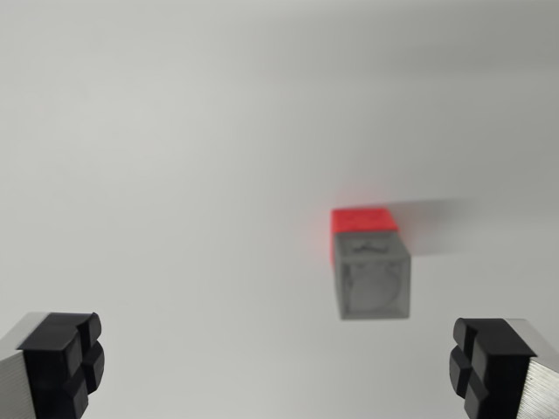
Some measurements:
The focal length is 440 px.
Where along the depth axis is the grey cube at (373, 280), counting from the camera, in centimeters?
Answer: 33.9 cm.
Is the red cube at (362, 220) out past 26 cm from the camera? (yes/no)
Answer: Yes.
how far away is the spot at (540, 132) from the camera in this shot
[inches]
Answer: 15.8 in.
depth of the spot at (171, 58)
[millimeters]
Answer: 389 mm.
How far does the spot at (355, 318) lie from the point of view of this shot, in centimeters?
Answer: 34.7 cm.
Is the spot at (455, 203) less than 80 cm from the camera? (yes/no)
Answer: Yes.
